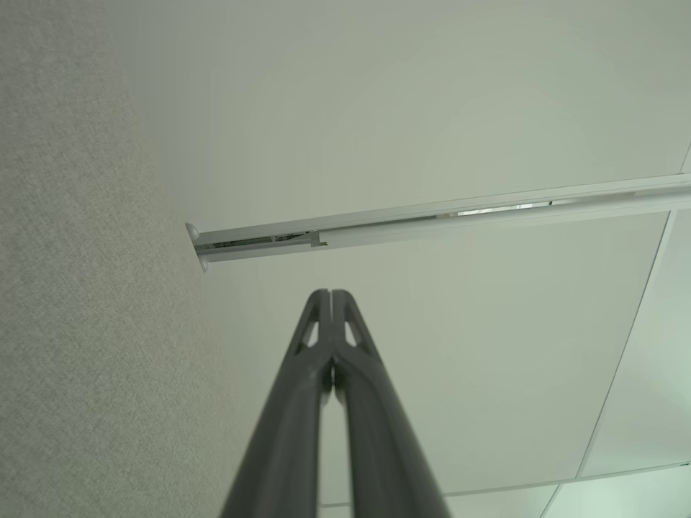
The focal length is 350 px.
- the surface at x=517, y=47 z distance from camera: 24 inches.
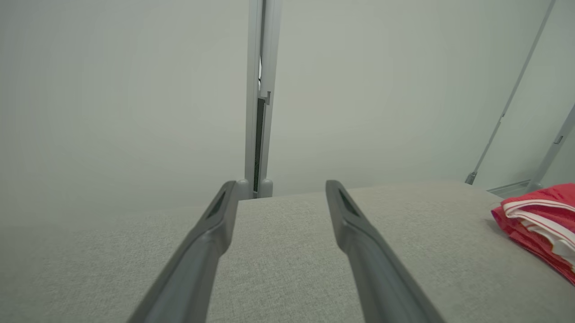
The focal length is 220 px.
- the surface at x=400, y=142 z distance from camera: 32 inches.
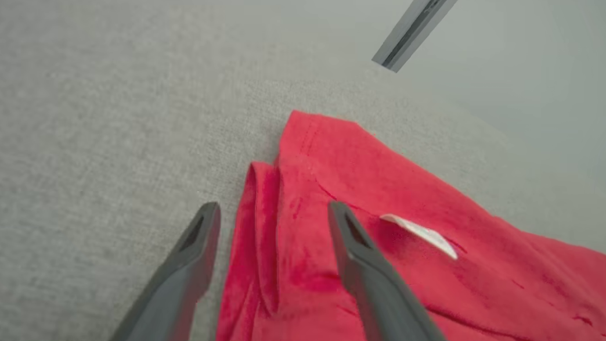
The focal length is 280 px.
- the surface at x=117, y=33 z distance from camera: 7 inches.
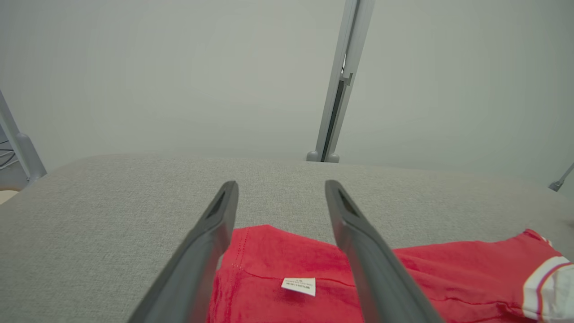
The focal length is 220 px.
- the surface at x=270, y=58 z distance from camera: 24 inches.
